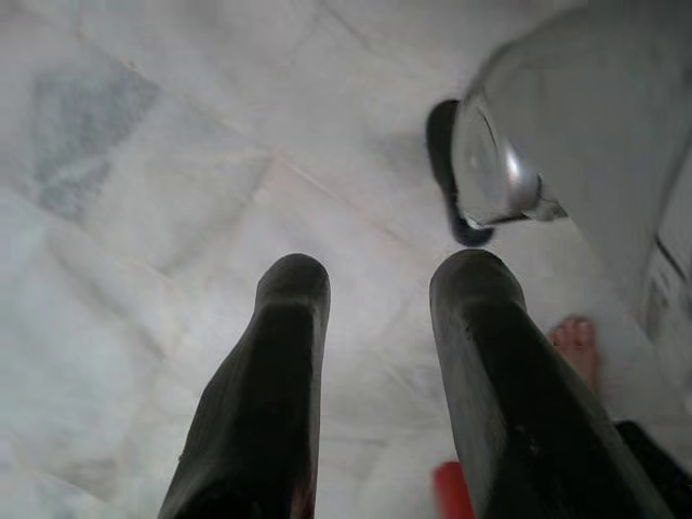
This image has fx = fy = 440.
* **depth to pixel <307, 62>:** 54 centimeters
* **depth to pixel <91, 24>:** 55 centimeters
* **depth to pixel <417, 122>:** 55 centimeters
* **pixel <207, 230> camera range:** 60 centimeters
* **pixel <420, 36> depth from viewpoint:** 52 centimeters
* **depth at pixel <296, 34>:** 53 centimeters
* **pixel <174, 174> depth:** 59 centimeters
